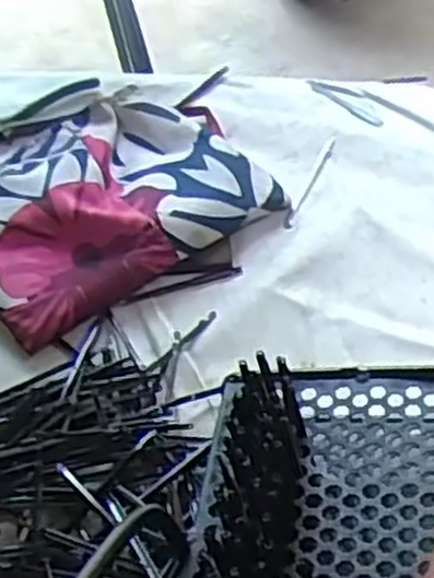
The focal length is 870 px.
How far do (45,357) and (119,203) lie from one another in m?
0.133

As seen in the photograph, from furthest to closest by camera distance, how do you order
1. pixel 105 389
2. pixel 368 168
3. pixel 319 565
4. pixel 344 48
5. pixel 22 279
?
1. pixel 344 48
2. pixel 368 168
3. pixel 22 279
4. pixel 105 389
5. pixel 319 565

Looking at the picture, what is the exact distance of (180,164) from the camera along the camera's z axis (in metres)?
0.700

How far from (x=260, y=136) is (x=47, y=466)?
0.374 metres

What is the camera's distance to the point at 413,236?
0.631 metres

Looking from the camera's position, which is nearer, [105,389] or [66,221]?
[105,389]

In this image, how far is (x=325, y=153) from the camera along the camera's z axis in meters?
0.722

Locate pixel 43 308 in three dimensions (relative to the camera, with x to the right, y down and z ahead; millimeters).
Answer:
(-118, 15, 612)

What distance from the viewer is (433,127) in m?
0.734

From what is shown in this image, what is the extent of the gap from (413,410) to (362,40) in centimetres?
188.9

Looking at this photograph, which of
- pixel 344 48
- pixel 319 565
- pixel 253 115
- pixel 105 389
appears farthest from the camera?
pixel 344 48

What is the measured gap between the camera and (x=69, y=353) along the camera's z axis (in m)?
0.594

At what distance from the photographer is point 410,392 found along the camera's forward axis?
1.387 feet

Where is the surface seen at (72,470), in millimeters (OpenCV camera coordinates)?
(-83, 105, 501)

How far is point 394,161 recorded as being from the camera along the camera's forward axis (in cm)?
70.2

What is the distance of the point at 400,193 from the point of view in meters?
0.670

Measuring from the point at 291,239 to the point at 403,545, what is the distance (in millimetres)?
332

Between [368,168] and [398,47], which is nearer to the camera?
[368,168]

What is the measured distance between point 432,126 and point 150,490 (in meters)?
0.417

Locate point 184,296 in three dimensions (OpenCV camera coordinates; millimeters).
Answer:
(-23, 6, 623)

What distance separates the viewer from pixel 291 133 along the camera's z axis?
2.480ft

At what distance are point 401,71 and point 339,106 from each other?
1.339 meters
